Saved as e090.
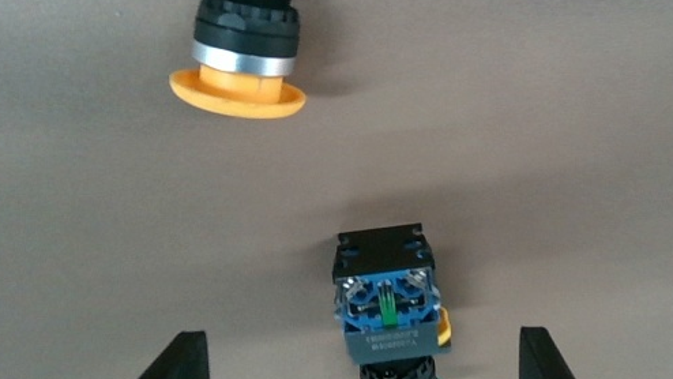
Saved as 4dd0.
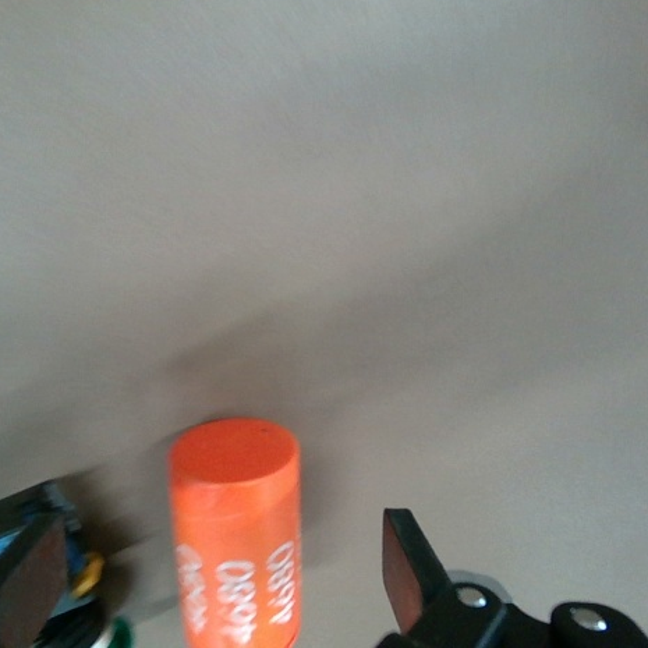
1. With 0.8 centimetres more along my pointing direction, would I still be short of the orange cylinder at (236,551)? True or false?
True.
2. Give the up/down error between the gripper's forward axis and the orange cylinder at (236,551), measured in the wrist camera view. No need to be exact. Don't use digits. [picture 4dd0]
Two centimetres down.
